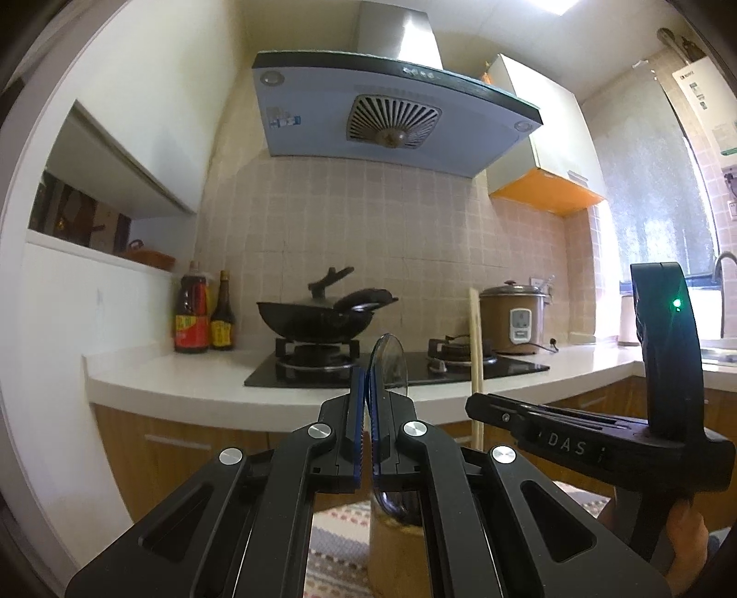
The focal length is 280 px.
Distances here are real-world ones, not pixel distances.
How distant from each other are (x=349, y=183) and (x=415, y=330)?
2.082 feet

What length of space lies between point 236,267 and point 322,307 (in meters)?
0.542

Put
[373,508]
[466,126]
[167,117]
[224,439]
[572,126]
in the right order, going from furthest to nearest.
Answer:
1. [572,126]
2. [466,126]
3. [167,117]
4. [224,439]
5. [373,508]

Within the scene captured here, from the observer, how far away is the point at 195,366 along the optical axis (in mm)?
593

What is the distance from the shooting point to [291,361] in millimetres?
695

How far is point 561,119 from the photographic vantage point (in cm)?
89.7

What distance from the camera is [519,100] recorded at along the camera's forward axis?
64.7cm

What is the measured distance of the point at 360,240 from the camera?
1.057m

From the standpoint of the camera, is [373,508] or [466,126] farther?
[466,126]

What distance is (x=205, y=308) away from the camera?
0.810m

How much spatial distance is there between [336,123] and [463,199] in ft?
2.084

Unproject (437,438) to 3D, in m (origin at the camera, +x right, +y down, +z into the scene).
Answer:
(0.021, 0.039, 0.076)

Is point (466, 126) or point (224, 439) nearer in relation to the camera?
point (224, 439)

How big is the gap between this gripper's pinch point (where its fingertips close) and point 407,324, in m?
0.965

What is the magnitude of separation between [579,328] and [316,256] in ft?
4.404

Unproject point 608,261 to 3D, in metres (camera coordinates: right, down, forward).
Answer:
(1.271, -0.228, 1.087)

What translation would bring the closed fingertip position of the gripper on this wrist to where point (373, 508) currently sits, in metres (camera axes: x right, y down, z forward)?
(0.004, 0.111, 0.034)

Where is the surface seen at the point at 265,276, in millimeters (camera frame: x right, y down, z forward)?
(-373, -104, 985)

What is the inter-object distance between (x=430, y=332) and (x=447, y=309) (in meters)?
0.116

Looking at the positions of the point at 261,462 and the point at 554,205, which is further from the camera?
the point at 554,205

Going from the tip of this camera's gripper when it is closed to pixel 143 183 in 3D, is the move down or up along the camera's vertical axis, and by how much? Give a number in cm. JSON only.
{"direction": "up", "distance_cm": 39.4}

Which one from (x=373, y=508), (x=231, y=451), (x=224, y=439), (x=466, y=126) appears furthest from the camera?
(x=466, y=126)

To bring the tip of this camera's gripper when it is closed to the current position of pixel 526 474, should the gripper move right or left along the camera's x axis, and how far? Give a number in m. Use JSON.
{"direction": "right", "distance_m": 0.043}

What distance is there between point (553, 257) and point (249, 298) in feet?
4.751

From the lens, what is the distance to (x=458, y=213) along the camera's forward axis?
3.744 ft

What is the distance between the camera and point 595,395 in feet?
1.859

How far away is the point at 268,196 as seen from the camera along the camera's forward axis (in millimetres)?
991
